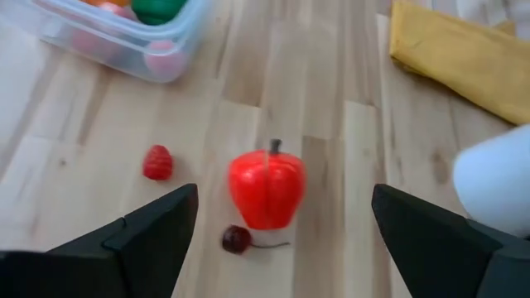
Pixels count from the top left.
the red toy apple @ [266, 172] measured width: 2.2 inches
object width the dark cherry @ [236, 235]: 0.9 inches
